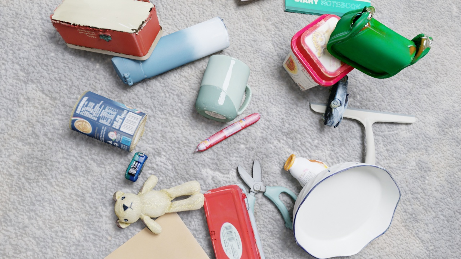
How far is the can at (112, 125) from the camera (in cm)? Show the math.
Endpoints: (73, 108), (142, 134)
Actual span ~ 13.1 cm
Span in the image = sqrt((142 - 73)**2 + (134 - 108)**2) = 74 px
Focal length ~ 330 px
Distance = focal length * actual span / span in the image = 330 * 13.1 / 74 = 58.4 cm
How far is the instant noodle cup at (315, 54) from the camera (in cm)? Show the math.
Endpoints: (283, 62), (336, 25)
Actual span ~ 12.7 cm
Span in the image = sqrt((336 - 283)**2 + (62 - 25)**2) = 65 px
Distance = focal length * actual span / span in the image = 330 * 12.7 / 65 = 64.5 cm
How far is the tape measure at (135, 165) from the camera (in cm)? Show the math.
Endpoints: (143, 153), (128, 180)
Actual span ~ 5.4 cm
Span in the image = sqrt((143 - 128)**2 + (180 - 153)**2) = 31 px
Distance = focal length * actual span / span in the image = 330 * 5.4 / 31 = 57.5 cm
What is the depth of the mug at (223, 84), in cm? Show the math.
Endpoints: (235, 58), (216, 120)
Actual span ~ 12.5 cm
Span in the image = sqrt((235 - 216)**2 + (120 - 58)**2) = 65 px
Distance = focal length * actual span / span in the image = 330 * 12.5 / 65 = 63.5 cm
